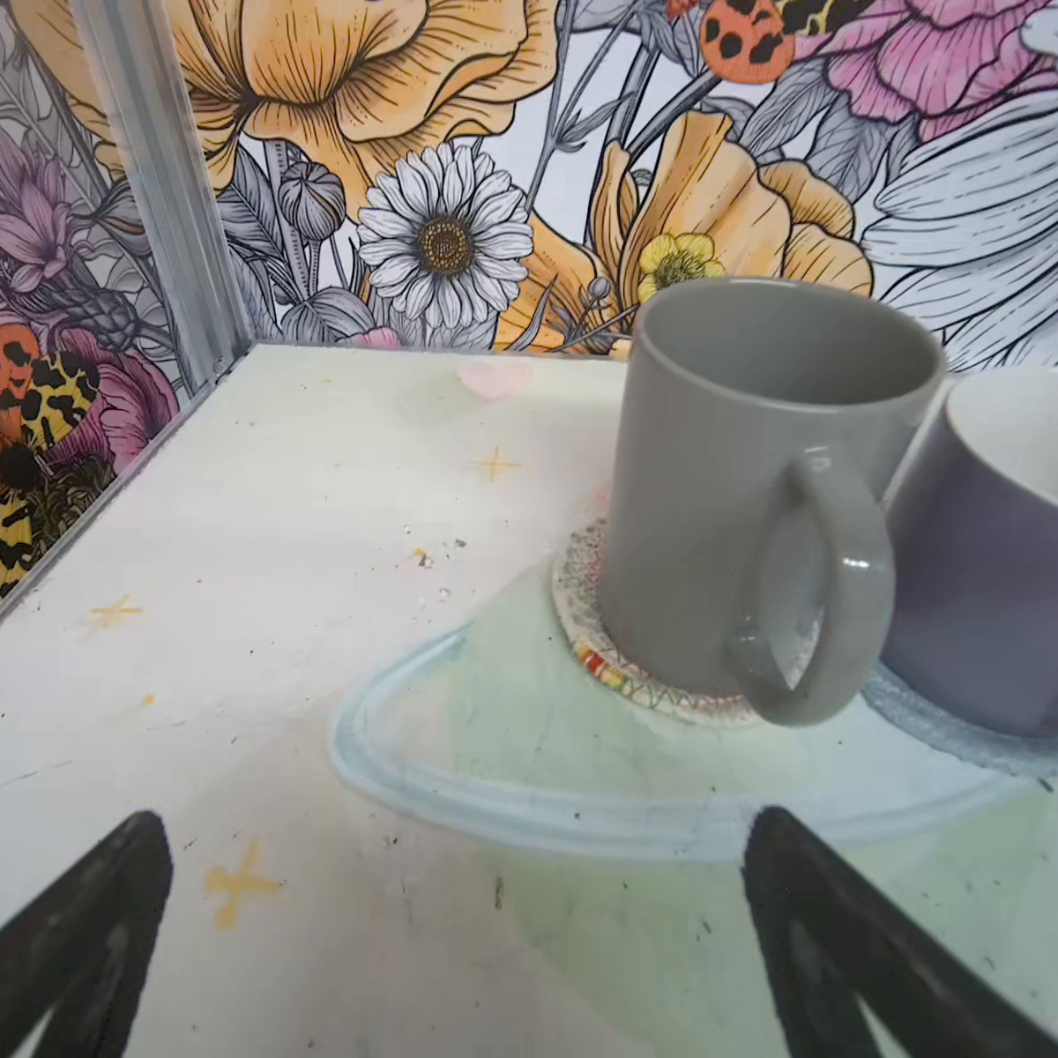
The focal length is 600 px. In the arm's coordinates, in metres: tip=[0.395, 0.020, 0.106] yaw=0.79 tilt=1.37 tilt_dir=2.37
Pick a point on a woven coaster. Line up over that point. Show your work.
Woven coaster: at (707, 711)
Going straight down, the gripper lands at: (471, 1032)
Offset right in the picture ≈ 0.087 m
Offset up in the picture ≈ 0.083 m
Picture right, in the arm's axes = (cos(yaw), sin(yaw)) = (cos(0.79), sin(0.79)) = (0.704, 0.710)
Picture up, in the arm's axes = (-sin(yaw), cos(yaw)) = (-0.710, 0.704)
Move = offset right × picture right + offset up × picture up = 0.087 × (0.704, 0.710) + 0.083 × (-0.710, 0.704) = (0.002, 0.120) m
Goal = tip + move = (0.395, 0.020) + (0.002, 0.120) = (0.397, 0.140) m
Distance to move = √(0.002² + 0.120²) = 0.120 m
Lined up before moving (within 0.02 m)? 0.120 ≥ 0.02, so no
